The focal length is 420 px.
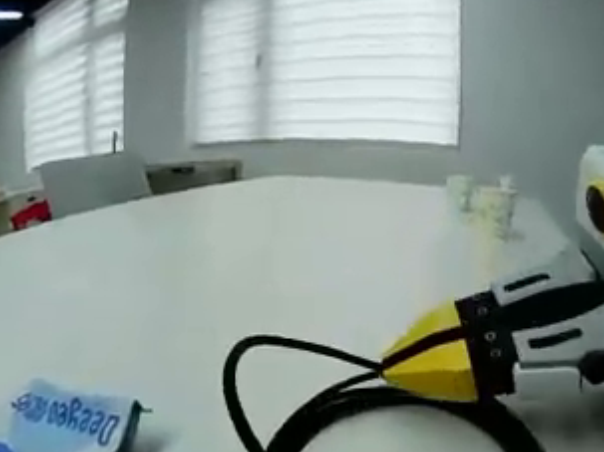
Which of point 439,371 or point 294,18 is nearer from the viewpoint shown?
point 439,371

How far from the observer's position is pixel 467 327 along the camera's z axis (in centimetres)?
18.5

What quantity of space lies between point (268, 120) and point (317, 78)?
14.63 inches

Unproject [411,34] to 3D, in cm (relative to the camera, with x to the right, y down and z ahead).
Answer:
(54.3, -104.7, 204.2)

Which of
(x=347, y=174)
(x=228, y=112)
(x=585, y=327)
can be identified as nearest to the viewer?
(x=585, y=327)

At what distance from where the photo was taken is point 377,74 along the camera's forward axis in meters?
2.131

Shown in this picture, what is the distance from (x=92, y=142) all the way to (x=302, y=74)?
1.767 meters

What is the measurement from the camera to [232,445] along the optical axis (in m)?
0.221

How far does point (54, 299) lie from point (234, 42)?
7.641ft

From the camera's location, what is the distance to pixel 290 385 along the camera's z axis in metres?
0.299

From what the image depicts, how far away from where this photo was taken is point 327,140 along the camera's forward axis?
226.0 centimetres

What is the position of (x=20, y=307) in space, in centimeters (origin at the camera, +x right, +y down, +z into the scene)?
(-36.5, 8.2, 45.2)

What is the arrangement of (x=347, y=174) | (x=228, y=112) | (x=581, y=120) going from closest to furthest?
(x=581, y=120) < (x=347, y=174) < (x=228, y=112)

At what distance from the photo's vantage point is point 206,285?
0.566m

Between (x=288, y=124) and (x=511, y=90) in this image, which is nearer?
(x=511, y=90)

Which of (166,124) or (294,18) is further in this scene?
(166,124)

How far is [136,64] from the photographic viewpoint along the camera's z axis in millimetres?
2759

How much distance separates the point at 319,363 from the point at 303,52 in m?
2.247

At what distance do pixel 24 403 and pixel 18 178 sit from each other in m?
4.239

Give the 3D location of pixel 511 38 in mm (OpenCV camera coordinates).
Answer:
(1003, -1012, 1811)

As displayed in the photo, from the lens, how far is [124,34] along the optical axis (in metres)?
2.806

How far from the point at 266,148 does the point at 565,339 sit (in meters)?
2.316

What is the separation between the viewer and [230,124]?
249.8 centimetres
